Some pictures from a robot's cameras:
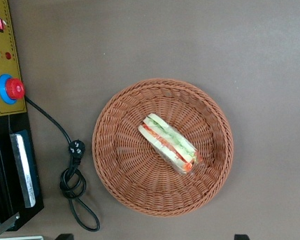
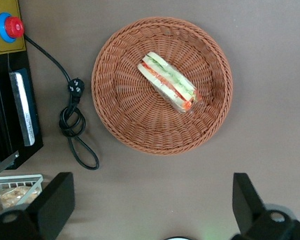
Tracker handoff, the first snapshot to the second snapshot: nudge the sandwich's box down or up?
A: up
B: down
A
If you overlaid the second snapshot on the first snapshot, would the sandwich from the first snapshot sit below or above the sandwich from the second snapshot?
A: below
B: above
A
